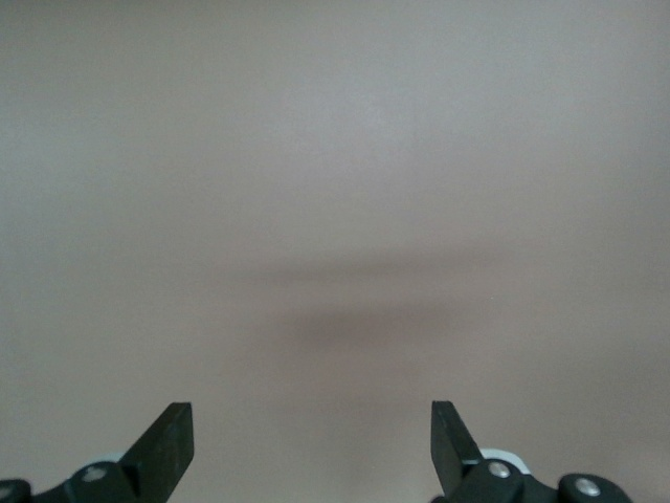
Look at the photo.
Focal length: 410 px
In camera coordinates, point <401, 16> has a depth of 0.498 metres.
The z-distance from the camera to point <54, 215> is 0.592 metres.
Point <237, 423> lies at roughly 0.640 metres from the camera.
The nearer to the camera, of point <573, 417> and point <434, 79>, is point <434, 79>.
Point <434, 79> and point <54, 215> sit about 0.569 metres from each other.
